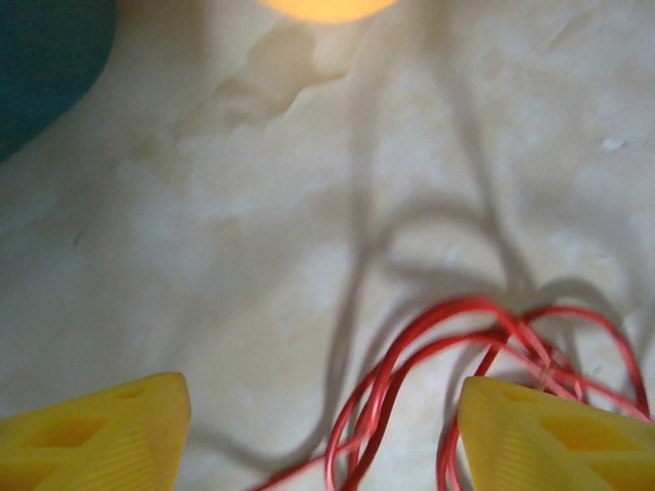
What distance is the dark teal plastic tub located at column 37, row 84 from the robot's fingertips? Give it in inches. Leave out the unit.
5.0
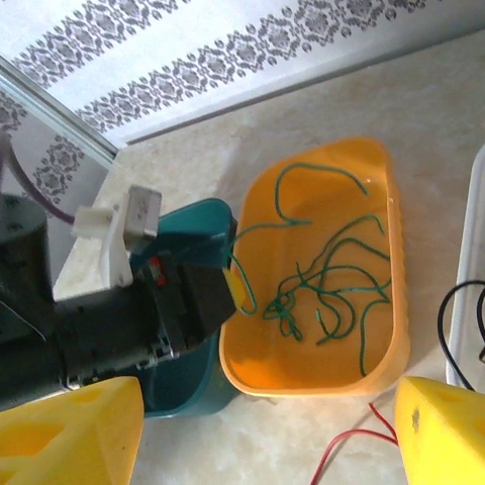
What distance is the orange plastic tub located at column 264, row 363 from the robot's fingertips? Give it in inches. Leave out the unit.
11.7
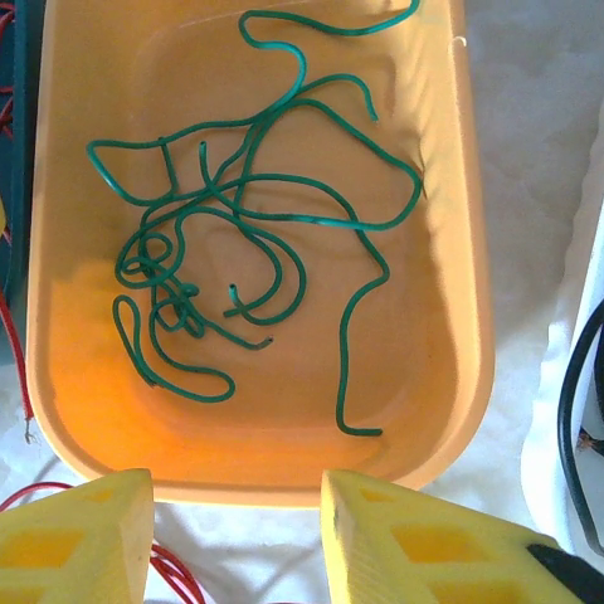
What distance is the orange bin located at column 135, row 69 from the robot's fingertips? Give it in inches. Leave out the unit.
9.4
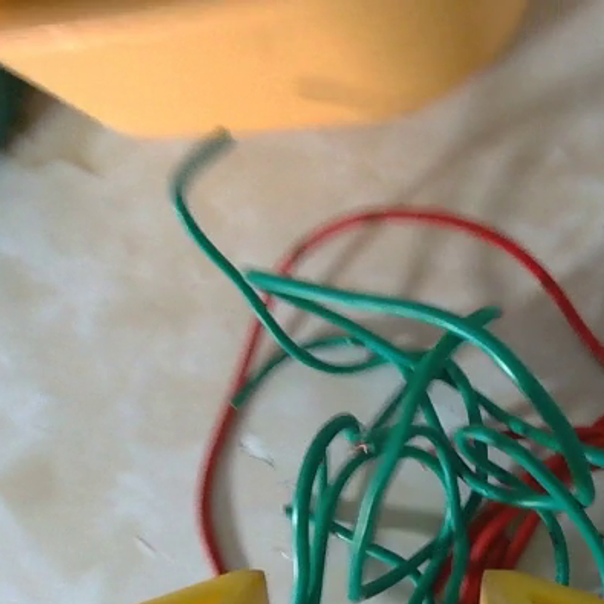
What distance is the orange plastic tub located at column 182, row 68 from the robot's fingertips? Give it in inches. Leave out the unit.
4.7
